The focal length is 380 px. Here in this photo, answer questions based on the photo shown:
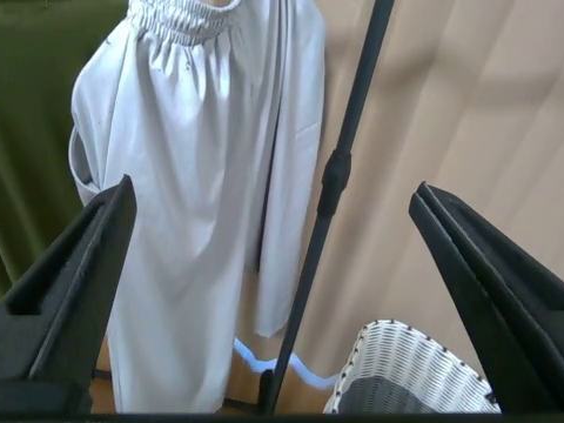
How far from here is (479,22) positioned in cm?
62.9

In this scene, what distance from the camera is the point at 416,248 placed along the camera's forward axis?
92.6cm

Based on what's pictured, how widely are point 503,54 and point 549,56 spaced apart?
0.246 feet

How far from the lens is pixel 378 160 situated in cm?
78.7

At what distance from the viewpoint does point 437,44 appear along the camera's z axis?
2.122 ft

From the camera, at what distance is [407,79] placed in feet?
2.236

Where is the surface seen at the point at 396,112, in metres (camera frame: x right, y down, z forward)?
(0.207, -0.182, 0.722)

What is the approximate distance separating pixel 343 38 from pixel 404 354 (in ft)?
2.038

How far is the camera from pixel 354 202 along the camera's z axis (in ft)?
2.800

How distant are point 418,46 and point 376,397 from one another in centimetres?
73.0

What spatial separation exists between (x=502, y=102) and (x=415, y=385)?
0.581m

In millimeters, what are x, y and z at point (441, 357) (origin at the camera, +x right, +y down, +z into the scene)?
(300, 279, 753)

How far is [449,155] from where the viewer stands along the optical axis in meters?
0.783

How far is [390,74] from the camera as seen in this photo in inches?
26.61

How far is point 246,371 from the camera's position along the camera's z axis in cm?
107.3

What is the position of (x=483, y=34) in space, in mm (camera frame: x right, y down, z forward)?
(321, -284, 641)
